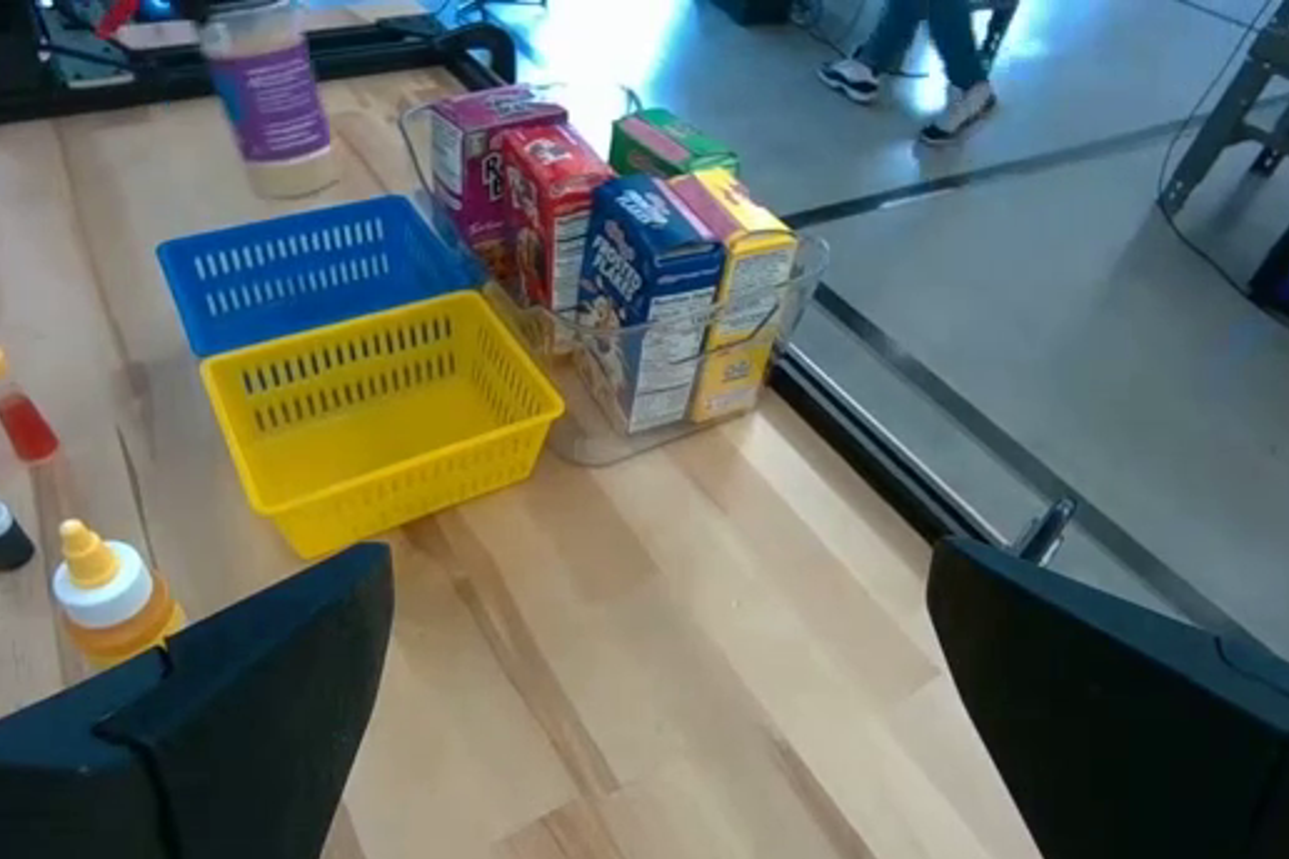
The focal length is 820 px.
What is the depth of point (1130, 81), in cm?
338.3
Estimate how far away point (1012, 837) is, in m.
0.334
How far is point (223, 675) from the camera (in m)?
0.069
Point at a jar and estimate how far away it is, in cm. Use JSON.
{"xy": [271, 91], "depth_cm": 38.3}
